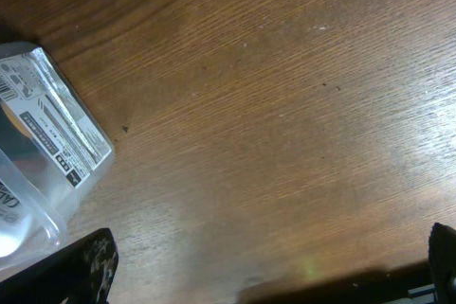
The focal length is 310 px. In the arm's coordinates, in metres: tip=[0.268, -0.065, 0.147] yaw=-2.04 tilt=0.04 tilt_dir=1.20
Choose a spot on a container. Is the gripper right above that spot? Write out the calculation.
Container: at (37, 149)
Spot straight below the gripper: (270, 92)
Gap right in the image ≈ -0.143 m
Gap up in the image ≈ -0.016 m
Image right, in the arm's axes = (cos(yaw), sin(yaw)) = (cos(-2.04), sin(-2.04)) = (-0.452, -0.892)
Image up, in the arm's axes = (-sin(yaw), cos(yaw)) = (0.892, -0.452)
Move = gap right × image right + gap up × image up = -0.143 × (-0.452, -0.892) + (-0.016) × (0.892, -0.452) = (0.050, 0.135) m
Target = tip + move = (0.268, -0.065) + (0.050, 0.135) = (0.318, 0.070) m
Distance to move = √(0.050² + 0.135²) = 0.144 m
Lined up (within 0.02 m)? 0.144 ≥ 0.02, so no
